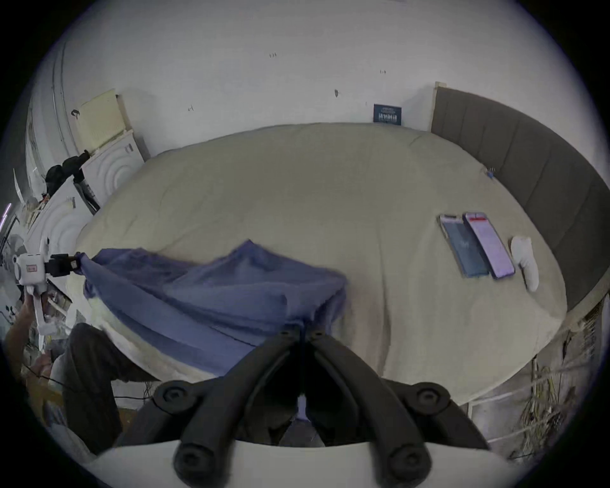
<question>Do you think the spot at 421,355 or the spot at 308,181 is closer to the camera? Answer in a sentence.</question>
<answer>Of the spot at 421,355 and the spot at 308,181, the shallower in depth is the spot at 421,355.</answer>
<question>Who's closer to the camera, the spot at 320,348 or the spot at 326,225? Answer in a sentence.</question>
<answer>Of the spot at 320,348 and the spot at 326,225, the shallower in depth is the spot at 320,348.</answer>
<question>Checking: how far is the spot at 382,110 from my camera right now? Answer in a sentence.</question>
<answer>The spot at 382,110 is at a depth of 82.5 cm.</answer>
